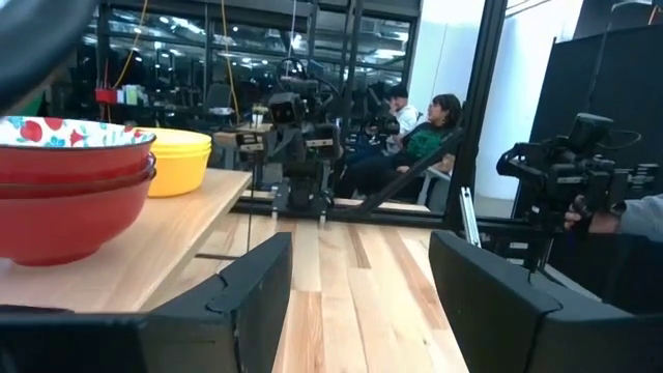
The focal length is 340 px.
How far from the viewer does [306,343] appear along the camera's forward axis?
0.380m

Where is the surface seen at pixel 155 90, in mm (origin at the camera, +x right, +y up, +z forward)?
(-2184, 1220, 4094)

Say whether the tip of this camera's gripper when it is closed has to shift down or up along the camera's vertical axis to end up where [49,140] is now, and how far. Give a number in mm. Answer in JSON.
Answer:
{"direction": "up", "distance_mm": 56}

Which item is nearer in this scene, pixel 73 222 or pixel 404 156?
pixel 73 222

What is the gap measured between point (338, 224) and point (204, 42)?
420.2cm

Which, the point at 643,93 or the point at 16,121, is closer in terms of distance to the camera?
the point at 16,121

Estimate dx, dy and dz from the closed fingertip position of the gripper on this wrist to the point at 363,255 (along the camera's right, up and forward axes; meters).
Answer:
(0.044, -0.101, 0.507)

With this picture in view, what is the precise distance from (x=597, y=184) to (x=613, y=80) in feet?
6.448

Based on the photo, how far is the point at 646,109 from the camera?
1869 mm

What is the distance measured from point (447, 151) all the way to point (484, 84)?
0.161 meters

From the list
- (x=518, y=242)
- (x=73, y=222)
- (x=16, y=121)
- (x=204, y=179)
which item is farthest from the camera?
(x=518, y=242)

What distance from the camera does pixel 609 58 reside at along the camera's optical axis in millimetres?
2180

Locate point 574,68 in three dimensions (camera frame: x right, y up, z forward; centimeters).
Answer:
(176.8, 88.9, 243.7)

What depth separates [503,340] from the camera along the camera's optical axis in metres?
0.069

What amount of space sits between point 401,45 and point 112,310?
4.518 metres

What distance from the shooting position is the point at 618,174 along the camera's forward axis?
713 mm

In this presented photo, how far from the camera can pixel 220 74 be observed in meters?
4.212

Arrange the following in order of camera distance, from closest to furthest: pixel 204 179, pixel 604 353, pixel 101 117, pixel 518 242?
1. pixel 604 353
2. pixel 204 179
3. pixel 518 242
4. pixel 101 117

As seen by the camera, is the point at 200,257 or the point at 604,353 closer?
the point at 604,353

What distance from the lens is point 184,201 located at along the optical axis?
352 millimetres

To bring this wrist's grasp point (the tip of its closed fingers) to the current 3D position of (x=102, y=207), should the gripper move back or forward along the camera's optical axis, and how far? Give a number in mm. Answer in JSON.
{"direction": "forward", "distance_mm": 85}

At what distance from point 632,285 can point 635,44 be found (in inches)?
57.35

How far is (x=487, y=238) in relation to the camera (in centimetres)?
80.7

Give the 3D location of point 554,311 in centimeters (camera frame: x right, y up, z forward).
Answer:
(3.9, -2.2, 5.9)

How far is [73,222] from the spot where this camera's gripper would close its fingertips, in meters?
0.175

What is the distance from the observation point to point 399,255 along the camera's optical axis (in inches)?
24.96

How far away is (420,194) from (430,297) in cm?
205.6
